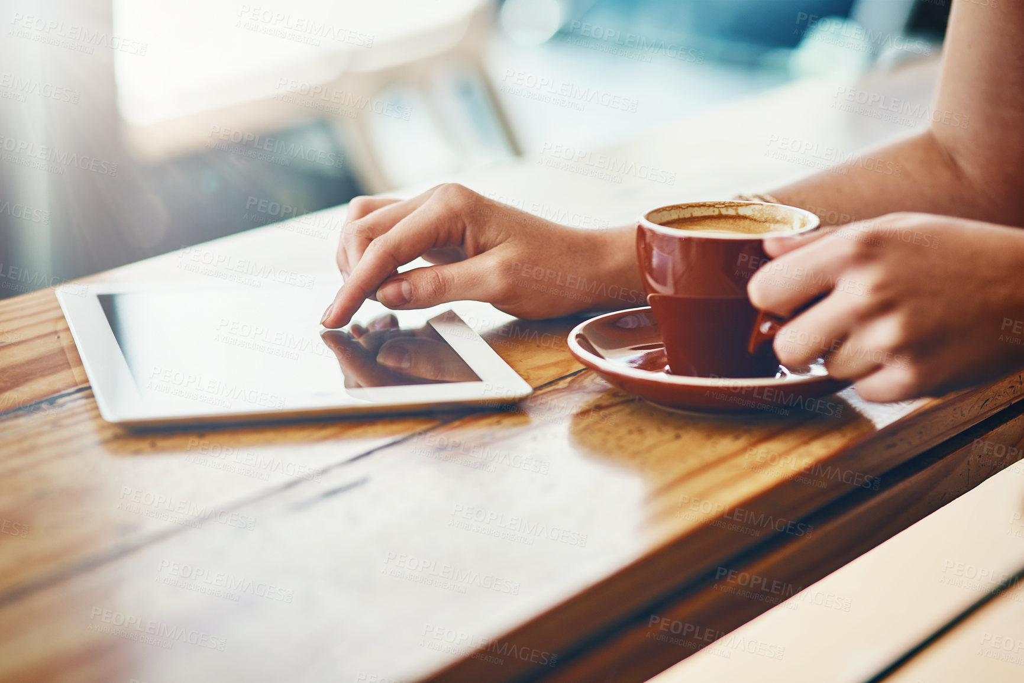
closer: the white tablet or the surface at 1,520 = The surface at 1,520.
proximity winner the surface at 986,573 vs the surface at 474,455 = The surface at 474,455.
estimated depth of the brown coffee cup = 463 mm.
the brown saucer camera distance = 455 mm.
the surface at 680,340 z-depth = 488 mm.
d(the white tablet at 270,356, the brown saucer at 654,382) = 188 mm.
